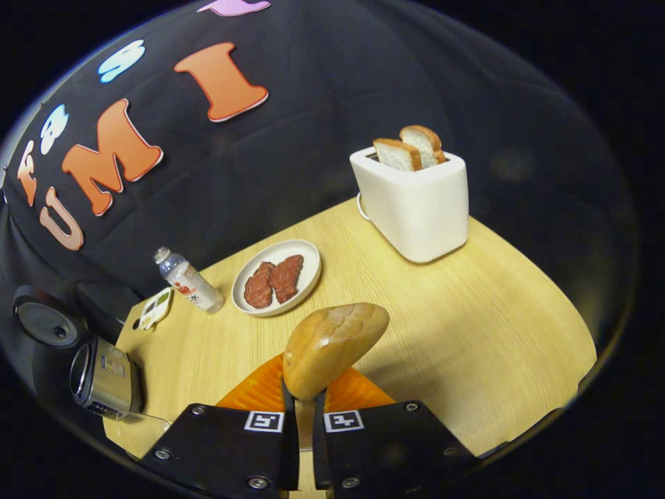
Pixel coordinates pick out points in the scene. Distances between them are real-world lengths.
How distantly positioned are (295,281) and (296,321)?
3.60 inches

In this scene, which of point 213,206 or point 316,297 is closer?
point 316,297

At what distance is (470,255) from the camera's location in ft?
1.046

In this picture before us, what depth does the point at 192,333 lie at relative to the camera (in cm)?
40.0

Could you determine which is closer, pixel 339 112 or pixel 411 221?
pixel 411 221

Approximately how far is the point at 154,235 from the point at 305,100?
64.1 cm

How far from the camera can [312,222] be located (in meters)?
0.593

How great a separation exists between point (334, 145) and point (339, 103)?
138mm

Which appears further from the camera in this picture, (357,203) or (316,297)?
(357,203)

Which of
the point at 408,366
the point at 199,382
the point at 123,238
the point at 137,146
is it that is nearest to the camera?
the point at 408,366

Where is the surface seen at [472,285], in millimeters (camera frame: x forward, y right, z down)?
(277, 207, 57)

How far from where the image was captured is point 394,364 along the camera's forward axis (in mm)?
233

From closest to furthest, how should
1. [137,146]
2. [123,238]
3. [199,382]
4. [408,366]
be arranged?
[408,366] → [199,382] → [137,146] → [123,238]

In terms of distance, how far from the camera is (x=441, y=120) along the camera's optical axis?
0.532 meters

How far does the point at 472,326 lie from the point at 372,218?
30.4 centimetres

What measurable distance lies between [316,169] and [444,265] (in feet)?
1.391

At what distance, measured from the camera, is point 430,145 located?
0.255 m

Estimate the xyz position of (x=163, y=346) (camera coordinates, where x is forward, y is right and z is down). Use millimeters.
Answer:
(387, -410, 278)

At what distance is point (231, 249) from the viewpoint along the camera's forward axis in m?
0.649

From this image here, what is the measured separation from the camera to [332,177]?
0.590 m

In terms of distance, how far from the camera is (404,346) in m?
0.249

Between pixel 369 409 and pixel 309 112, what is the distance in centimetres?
61.7

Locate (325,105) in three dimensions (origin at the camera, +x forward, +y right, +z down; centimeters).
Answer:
(46.2, -0.3, -41.7)
